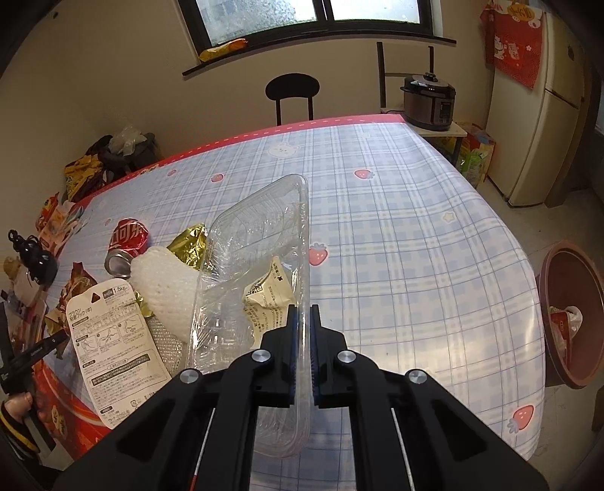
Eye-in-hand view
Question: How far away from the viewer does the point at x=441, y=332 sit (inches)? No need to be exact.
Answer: 7

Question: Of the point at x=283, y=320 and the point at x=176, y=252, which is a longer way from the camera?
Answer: point at x=176, y=252

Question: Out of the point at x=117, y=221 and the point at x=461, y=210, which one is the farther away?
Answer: point at x=117, y=221

